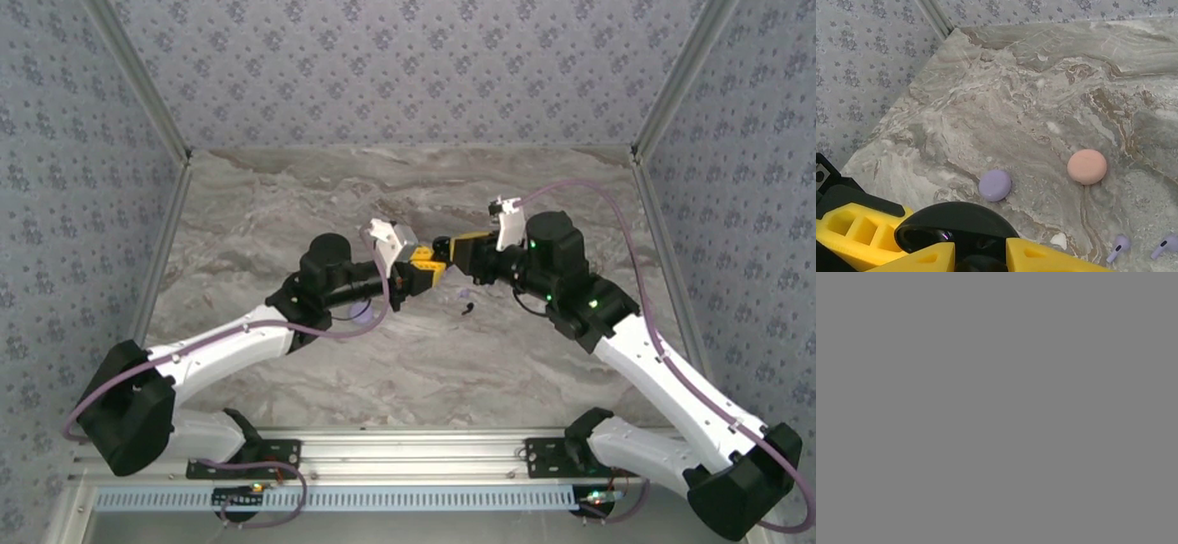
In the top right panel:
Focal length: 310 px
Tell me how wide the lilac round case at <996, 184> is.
4.9cm
